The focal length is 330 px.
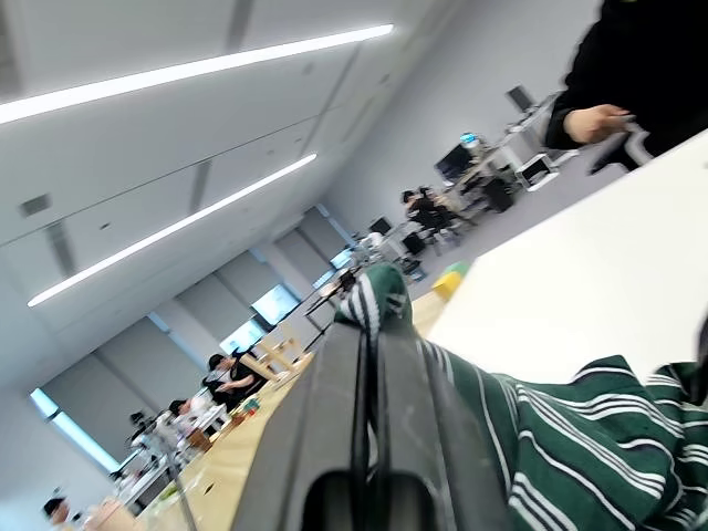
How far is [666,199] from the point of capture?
1.503 feet

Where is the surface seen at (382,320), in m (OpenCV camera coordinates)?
(0.005, 0.008, 0.082)

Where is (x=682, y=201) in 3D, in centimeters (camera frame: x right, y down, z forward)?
(41.6, -11.4, 43.0)

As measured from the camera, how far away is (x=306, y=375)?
0.233 ft

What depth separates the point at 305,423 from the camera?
0.201 feet

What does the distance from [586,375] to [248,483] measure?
17.7cm

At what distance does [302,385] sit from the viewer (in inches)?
2.72

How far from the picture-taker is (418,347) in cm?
7.5

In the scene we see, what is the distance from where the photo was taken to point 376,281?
0.090 m

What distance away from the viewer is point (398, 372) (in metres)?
0.068

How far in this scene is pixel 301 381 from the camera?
2.77 inches

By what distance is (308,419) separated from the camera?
2.42 inches

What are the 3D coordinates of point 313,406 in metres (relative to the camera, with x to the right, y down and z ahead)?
(-0.009, 0.022, 0.064)
